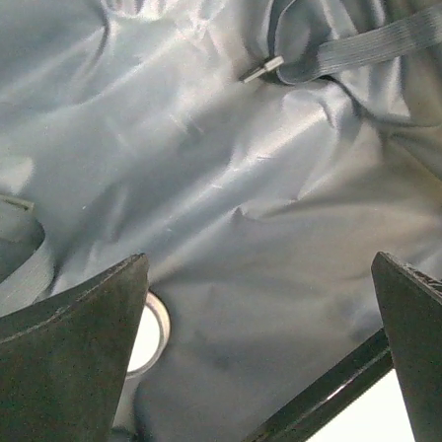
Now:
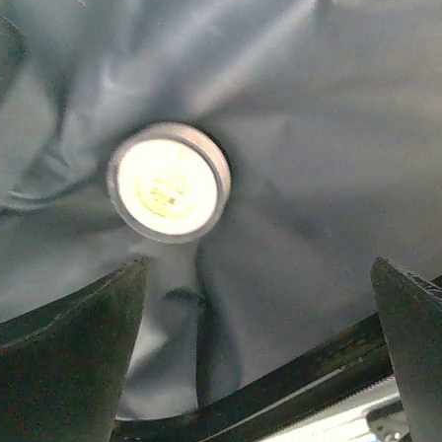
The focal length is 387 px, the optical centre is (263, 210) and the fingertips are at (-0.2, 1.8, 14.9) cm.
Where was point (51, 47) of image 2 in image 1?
[59, 233]
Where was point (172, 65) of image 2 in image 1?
[138, 250]
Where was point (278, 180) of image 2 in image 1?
[204, 327]
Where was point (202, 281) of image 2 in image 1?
[138, 418]
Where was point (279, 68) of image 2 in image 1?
[207, 253]
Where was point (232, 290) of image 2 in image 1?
[162, 419]
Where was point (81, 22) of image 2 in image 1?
[82, 219]
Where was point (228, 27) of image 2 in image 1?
[177, 228]
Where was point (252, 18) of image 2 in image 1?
[192, 224]
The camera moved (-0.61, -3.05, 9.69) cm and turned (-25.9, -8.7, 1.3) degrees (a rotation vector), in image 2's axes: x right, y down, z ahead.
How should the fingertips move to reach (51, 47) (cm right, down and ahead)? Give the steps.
Match in image 1: (59, 233)
Lens distortion: small
With the camera's turn undone = (59, 233) rotated by (25.9, 8.7, -1.3) degrees = (116, 58)
Disparity in x = 116 - 51 = 65 px
Pixels from centre = 116 - 263 = -147 px
Depth = (focal length * move right - pixels from centre * move ahead) / disparity = (387 * (-0.61) - (-147) * 9.69) / 65 = (-236.07 - (-1424.43)) / 65 = 1188.36 / 65 = 18.3 cm
Right of the camera = (x - centre x) * depth / focal length = (51 - 263) * 18.3 / 387 = -10.0 cm
Down from the camera = (y - centre y) * depth / focal length = (47 - 210) * 18.3 / 387 = -7.7 cm
From the fingertips = (right, down, depth) - fingertips = (-10.0, -7.7, 18.3) - (-0.2, 1.8, 14.9) = (-9.8, -9.5, 3.4) cm
Between the fingers? no
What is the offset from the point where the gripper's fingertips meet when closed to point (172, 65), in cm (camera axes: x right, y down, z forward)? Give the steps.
Match in image 1: (138, 250)
Lens distortion: small
With the camera's turn undone = (138, 250) rotated by (25.9, 8.7, -1.3) degrees = (195, 73)
Disparity in x = 195 - 172 = 23 px
Pixels from centre = 195 - 263 = -68 px
Depth = (focal length * move right - pixels from centre * move ahead) / disparity = (387 * (-0.61) - (-68) * 9.69) / 23 = (-236.07 - (-658.92)) / 23 = 422.85 / 23 = 18.4 cm
Right of the camera = (x - centre x) * depth / focal length = (172 - 263) * 18.4 / 387 = -4.3 cm
Down from the camera = (y - centre y) * depth / focal length = (65 - 210) * 18.4 / 387 = -6.9 cm
From the fingertips = (right, down, depth) - fingertips = (-4.3, -6.9, 18.4) - (-0.2, 1.8, 14.9) = (-4.1, -8.7, 3.5) cm
Between the fingers? no
